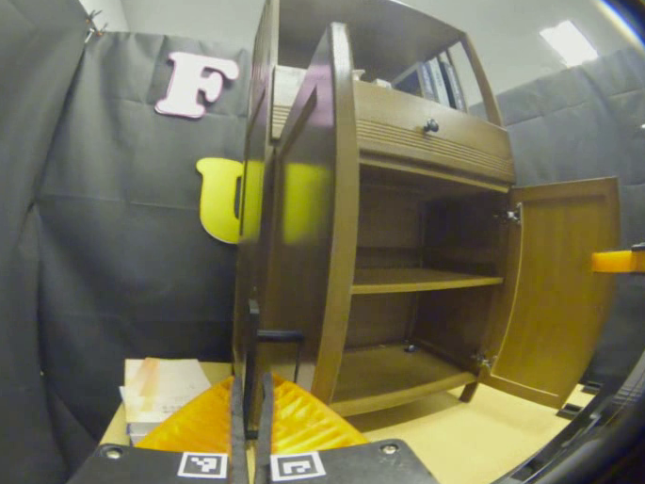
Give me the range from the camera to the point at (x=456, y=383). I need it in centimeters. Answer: About 64.3 centimeters.
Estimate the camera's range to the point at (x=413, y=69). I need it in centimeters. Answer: About 75.5 centimeters.
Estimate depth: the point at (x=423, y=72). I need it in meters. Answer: About 0.735 meters.
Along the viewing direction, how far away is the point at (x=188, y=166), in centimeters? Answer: About 88.3 centimeters.
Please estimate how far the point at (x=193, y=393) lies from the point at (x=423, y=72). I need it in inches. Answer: About 43.7 inches.
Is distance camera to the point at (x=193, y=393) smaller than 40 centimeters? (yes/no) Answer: No.
